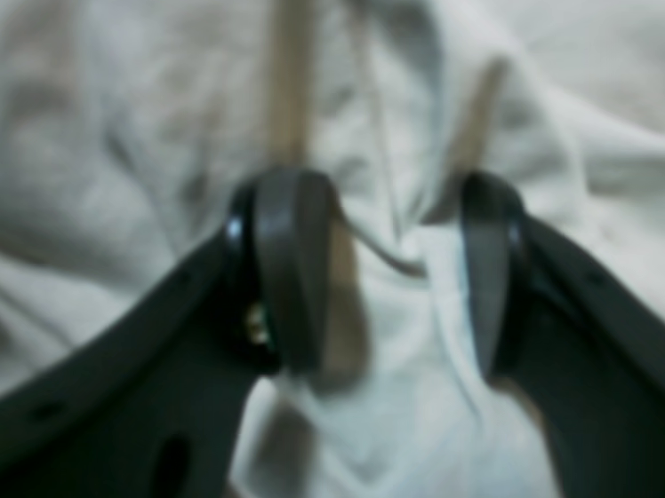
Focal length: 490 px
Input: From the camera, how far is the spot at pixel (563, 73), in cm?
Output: 11.0 cm.
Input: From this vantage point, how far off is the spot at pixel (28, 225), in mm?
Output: 144 mm.
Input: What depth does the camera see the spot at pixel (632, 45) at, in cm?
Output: 11.3 cm.
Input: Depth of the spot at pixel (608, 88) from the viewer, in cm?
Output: 10.9 cm.
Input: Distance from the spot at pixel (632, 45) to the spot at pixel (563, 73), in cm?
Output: 2.2 cm.
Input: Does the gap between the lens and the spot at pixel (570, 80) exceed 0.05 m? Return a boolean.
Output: True
